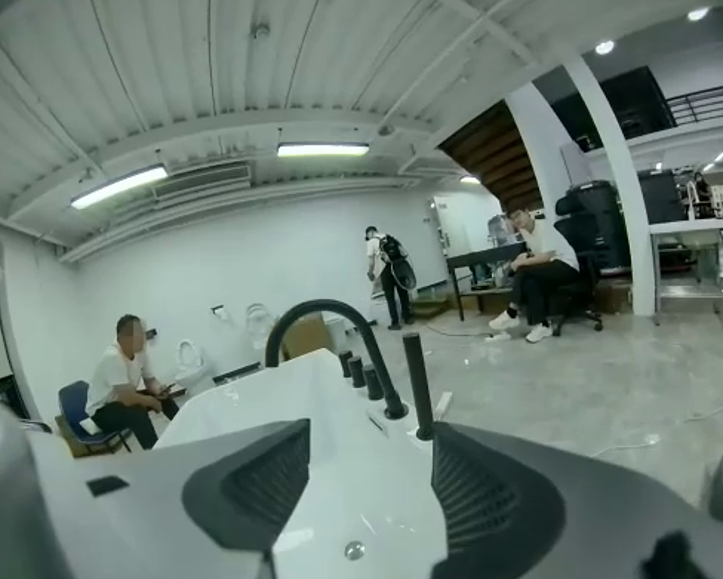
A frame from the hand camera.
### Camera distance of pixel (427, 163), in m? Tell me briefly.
Roughly 4.11 meters from the viewpoint.

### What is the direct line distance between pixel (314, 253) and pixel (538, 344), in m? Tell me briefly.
Around 3.41 meters.

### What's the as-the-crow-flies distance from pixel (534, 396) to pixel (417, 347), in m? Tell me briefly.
Roughly 1.30 meters in a straight line.

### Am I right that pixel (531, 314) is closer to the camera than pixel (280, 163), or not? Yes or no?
Yes.

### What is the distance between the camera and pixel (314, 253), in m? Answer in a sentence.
I'd estimate 3.83 meters.

